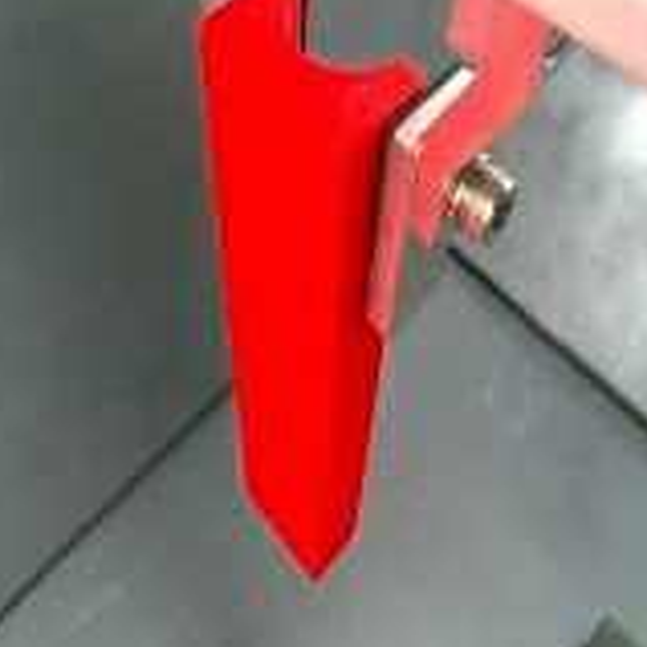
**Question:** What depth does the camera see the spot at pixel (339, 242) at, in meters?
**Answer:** 0.125 meters.

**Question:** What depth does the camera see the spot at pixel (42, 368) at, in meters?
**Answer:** 0.298 meters.

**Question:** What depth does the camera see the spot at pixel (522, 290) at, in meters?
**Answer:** 0.417 meters.

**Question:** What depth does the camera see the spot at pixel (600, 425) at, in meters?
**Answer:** 0.393 meters.

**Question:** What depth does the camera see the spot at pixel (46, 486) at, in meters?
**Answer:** 0.300 meters.

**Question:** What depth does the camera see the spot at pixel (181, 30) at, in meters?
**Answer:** 0.337 meters.

